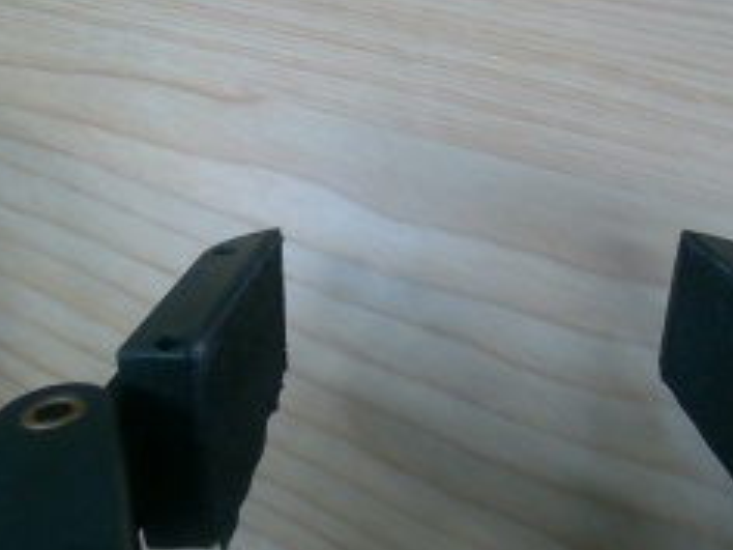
<question>Which is at less depth: the spot at 414,91 or the spot at 660,324?</question>
<answer>Looks like the spot at 660,324.</answer>
<question>If you measured straight from the spot at 60,377 to the spot at 458,532 with a ruler, what would you get?</question>
<answer>approx 0.079 m</answer>
<question>depth from camera for the spot at 315,346</question>
<answer>Its depth is about 0.125 m.</answer>
<question>what's the real distance the spot at 588,243 to the spot at 660,324</question>
<answer>They're about 0.019 m apart.</answer>
<question>Tell me how far into the scene the spot at 458,532 sits, measured from the camera.</question>
<answer>Somewhere near 0.109 m.</answer>
<question>distance from camera to the spot at 501,7?</question>
<answer>Looks like 0.150 m.</answer>
<question>Does the gap between the lens and the spot at 588,243 exceed 0.087 m?</question>
<answer>Yes.</answer>
<question>Tell me how far it is between the spot at 414,91 and the spot at 501,7.</question>
<answer>The distance is about 0.030 m.</answer>
